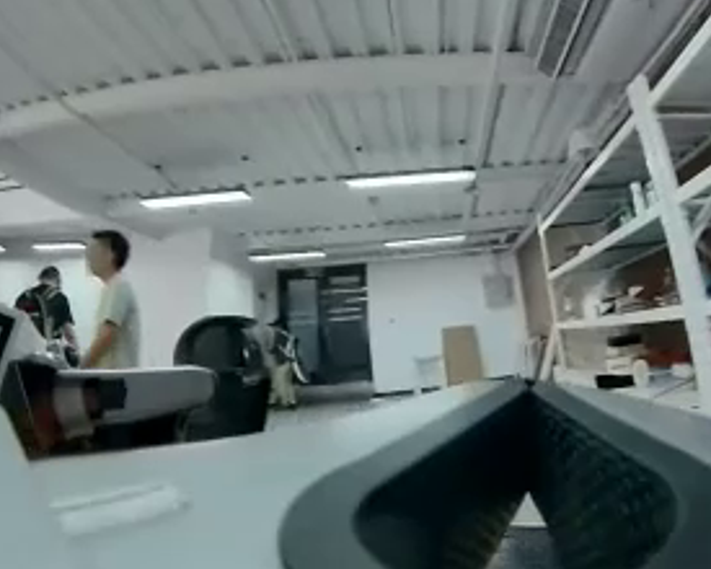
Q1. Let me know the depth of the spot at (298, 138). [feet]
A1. 11.6 feet

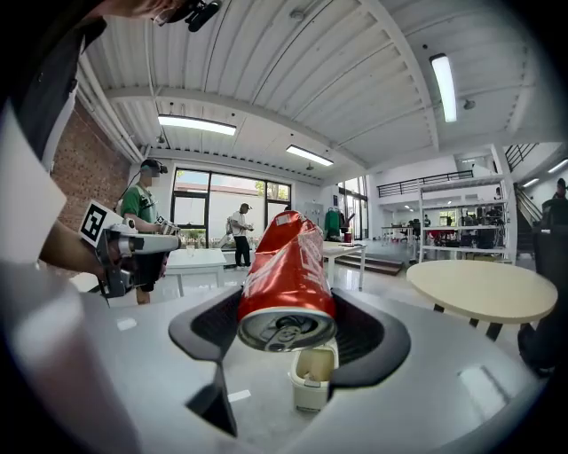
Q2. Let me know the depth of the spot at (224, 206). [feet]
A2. 11.0 feet

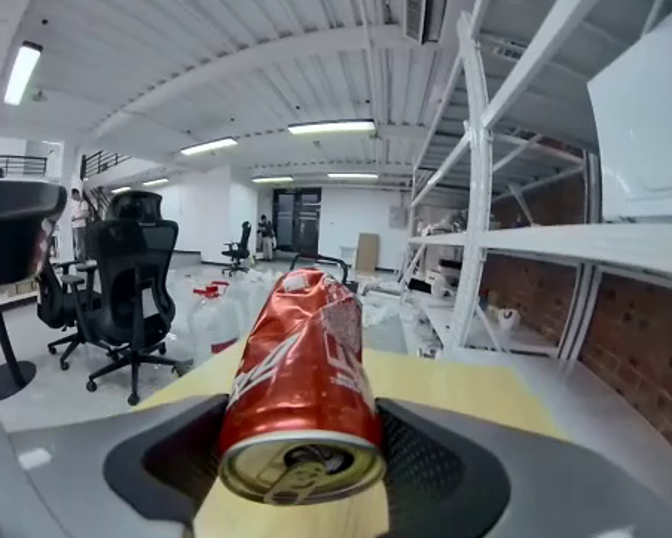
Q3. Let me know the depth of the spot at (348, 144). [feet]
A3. 13.6 feet

